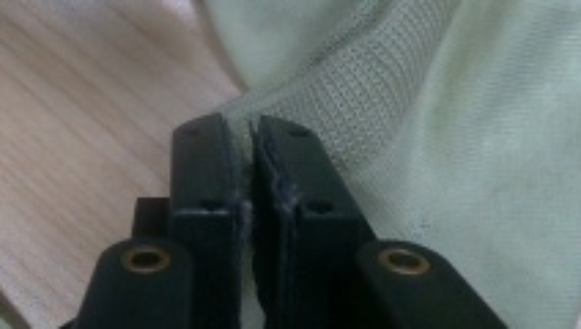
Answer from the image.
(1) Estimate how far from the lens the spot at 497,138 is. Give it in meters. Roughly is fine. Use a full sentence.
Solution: The spot at 497,138 appears at a camera distance of 0.11 m.
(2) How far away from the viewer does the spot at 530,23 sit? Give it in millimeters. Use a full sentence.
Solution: In this image, the depth of the spot at 530,23 is roughly 111 mm.
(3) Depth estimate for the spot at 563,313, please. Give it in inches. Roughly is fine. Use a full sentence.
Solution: Along the camera's viewing axis, the spot at 563,313 is 4 in out.
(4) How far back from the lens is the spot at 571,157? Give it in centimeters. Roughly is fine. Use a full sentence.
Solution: The distance between the lens and the spot at 571,157 is 11 cm.
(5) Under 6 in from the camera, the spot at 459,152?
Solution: Yes
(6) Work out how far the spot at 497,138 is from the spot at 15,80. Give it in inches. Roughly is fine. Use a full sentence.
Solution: From the spot at 497,138 to the spot at 15,80 it is 3 in.
